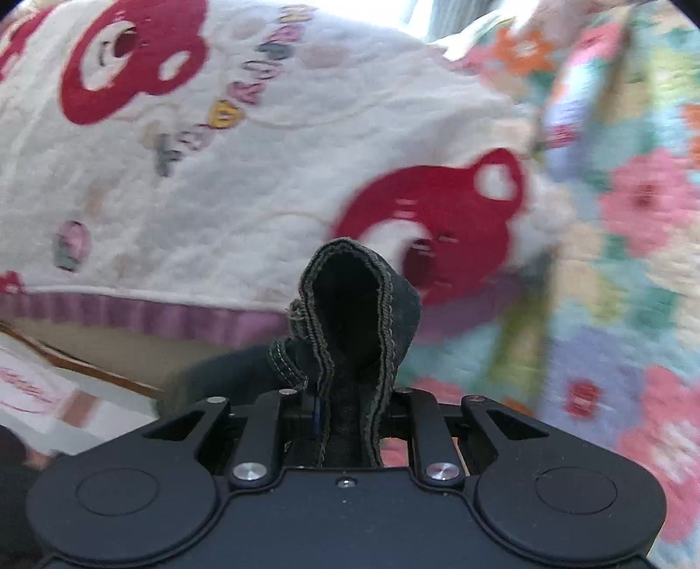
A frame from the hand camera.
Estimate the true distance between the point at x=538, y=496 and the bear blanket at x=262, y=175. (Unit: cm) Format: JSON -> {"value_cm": 33}
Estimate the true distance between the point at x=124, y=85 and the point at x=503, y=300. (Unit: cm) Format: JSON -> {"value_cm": 51}
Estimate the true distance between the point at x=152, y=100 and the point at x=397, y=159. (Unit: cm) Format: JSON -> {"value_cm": 28}
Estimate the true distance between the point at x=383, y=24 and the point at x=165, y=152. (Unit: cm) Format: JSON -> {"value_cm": 28}
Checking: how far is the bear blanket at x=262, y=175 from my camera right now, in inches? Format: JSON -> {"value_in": 12}
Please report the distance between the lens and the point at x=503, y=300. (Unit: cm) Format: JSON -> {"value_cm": 35}
